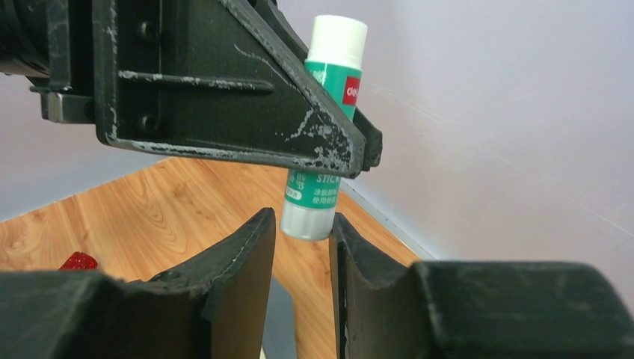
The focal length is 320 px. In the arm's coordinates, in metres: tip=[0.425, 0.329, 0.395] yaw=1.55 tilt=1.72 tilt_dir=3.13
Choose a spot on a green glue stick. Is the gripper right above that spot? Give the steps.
Green glue stick: at (308, 204)
Where the gripper would land: (301, 216)
Offset right in the image ≈ 0.001 m
Offset up in the image ≈ -0.026 m (as if seen from straight overhead; perspective puts the point's pixel above the landing spot)
Image right, in the arm's axes = (cos(yaw), sin(yaw)) = (cos(1.55), sin(1.55)) = (0.021, 1.000)
Image up, in the arm's axes = (-sin(yaw), cos(yaw)) = (-1.000, 0.021)
Move = offset right × image right + offset up × image up = 0.001 × (0.021, 1.000) + (-0.026) × (-1.000, 0.021) = (0.026, 0.000) m
Goal = tip + move = (0.425, 0.329) + (0.026, 0.000) = (0.451, 0.329) m
Distance to move = √(0.026² + 0.000²) = 0.026 m
Lined up (within 0.02 m)? 0.026 ≥ 0.02, so no
